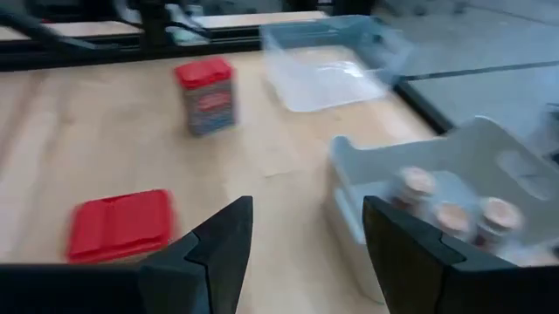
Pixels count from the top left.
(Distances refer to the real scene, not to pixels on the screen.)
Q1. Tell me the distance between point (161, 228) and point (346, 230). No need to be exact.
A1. 15 centimetres

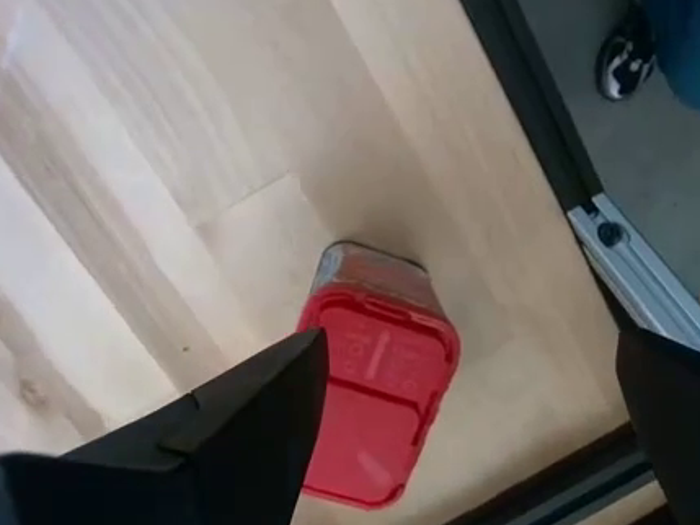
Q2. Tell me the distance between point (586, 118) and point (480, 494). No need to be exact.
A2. 18 centimetres

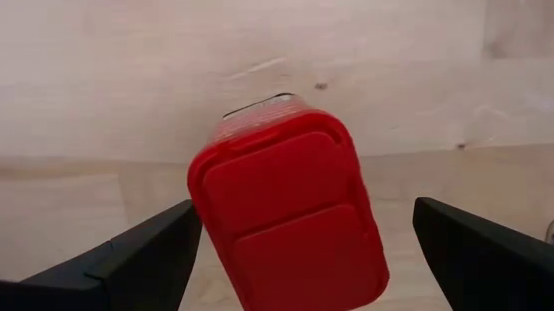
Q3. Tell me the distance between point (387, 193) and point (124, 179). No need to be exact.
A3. 14 centimetres

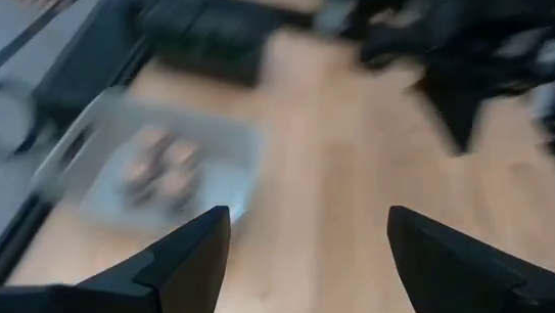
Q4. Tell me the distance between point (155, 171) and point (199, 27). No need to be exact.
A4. 24 centimetres

